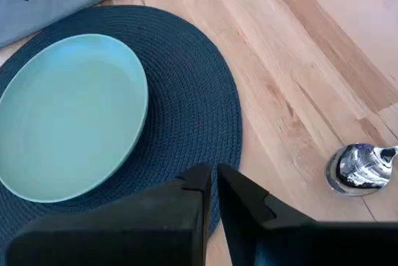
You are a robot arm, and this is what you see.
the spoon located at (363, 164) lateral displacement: 12cm to the right
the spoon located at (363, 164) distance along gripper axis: 7cm
